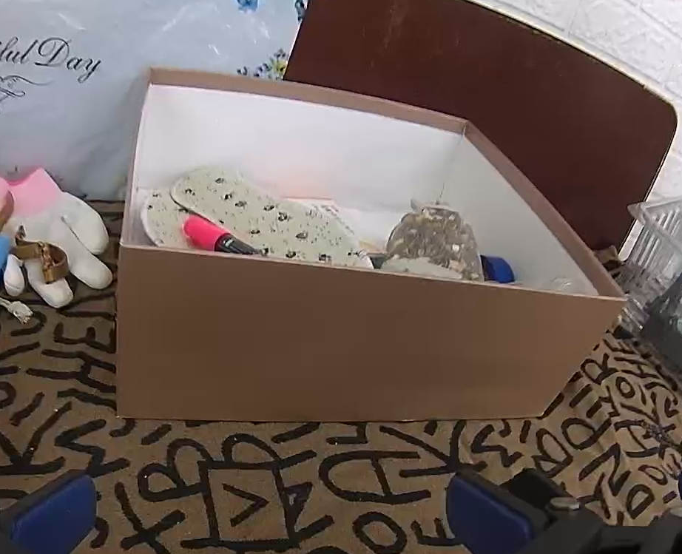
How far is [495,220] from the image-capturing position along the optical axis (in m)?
0.464

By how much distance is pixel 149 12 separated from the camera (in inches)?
15.18

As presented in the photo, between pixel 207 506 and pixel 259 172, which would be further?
pixel 259 172

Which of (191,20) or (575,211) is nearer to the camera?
(191,20)

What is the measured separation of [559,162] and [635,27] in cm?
21.4

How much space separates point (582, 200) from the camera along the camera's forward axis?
0.618 metres

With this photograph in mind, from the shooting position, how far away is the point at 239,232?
395mm

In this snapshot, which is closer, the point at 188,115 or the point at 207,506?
the point at 207,506

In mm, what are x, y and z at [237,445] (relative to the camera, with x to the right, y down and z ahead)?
(-57, 93, 290)

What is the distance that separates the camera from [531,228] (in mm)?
418

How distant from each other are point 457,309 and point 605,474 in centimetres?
19.5

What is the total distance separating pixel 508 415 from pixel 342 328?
0.566 feet

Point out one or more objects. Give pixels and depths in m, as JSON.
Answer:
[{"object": "pink marker", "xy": [215, 234], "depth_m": 0.373}, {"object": "speckled pouch", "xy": [429, 242], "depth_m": 0.378}, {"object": "brown cardboard box", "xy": [351, 349], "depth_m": 0.282}, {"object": "floral bag", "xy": [26, 55], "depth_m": 0.370}]

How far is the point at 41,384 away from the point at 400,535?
22.0cm

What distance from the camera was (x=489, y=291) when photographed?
27.7 centimetres

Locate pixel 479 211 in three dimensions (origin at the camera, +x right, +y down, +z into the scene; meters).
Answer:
(0.127, -0.061, 0.489)

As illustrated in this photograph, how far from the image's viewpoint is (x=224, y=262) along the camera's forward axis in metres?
0.229

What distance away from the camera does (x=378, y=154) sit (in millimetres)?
512
